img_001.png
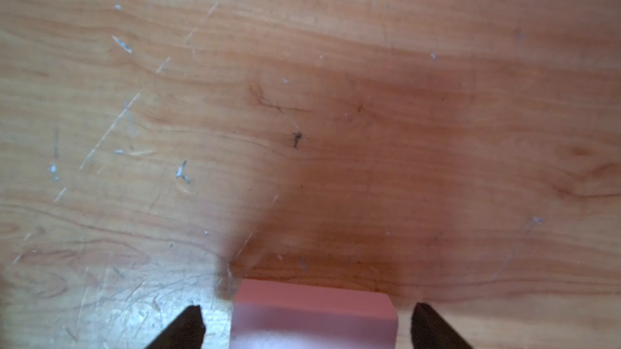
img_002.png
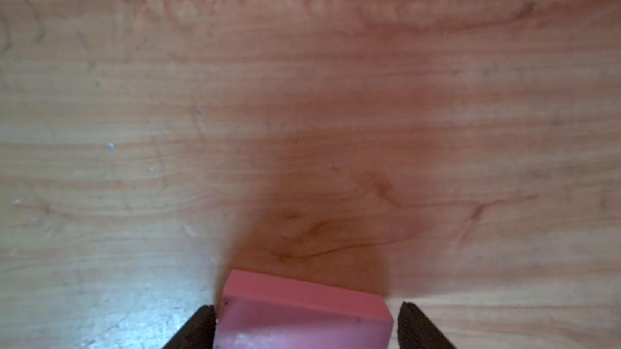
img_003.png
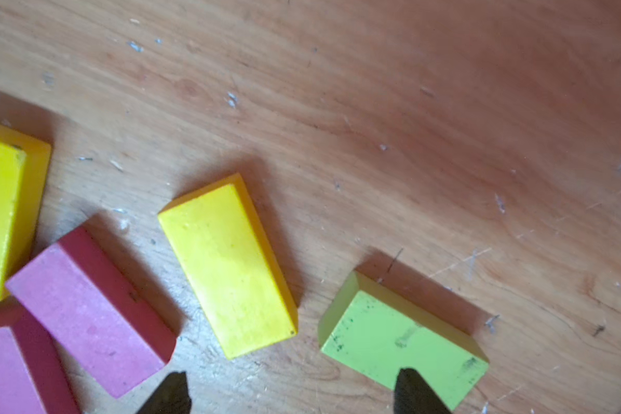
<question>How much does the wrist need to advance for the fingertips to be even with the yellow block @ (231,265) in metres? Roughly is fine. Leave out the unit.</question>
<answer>0.04</answer>
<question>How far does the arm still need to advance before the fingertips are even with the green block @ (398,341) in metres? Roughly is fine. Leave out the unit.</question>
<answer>0.03</answer>
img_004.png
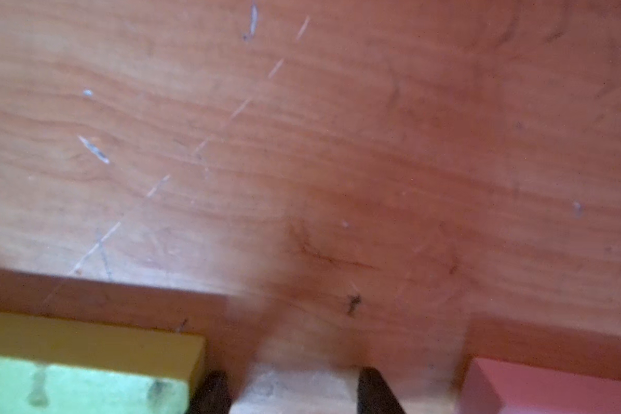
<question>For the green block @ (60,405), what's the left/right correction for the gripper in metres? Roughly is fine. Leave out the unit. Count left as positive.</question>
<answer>+0.06</answer>
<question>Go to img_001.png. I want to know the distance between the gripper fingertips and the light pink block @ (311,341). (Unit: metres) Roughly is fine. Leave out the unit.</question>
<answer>0.01</answer>
